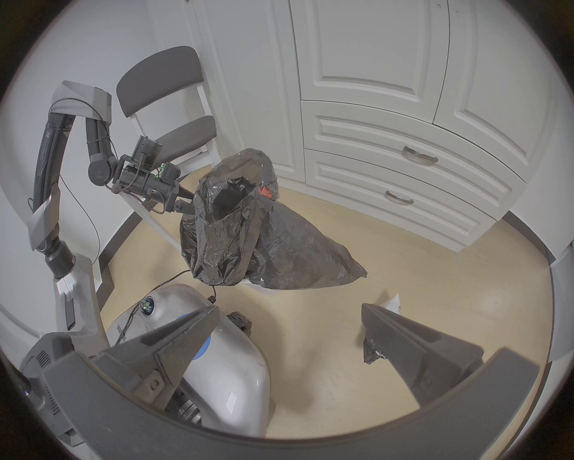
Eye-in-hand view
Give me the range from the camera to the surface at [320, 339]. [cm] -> Roughly 42.1 cm from the viewpoint.
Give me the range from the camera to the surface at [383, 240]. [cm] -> Roughly 58.6 cm from the viewpoint.
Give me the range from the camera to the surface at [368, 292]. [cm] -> Roughly 48.3 cm from the viewpoint.
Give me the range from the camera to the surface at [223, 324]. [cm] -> Roughly 27.5 cm from the viewpoint.
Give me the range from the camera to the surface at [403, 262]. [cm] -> Roughly 51.8 cm from the viewpoint.
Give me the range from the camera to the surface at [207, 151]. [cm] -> Roughly 39.3 cm from the viewpoint.
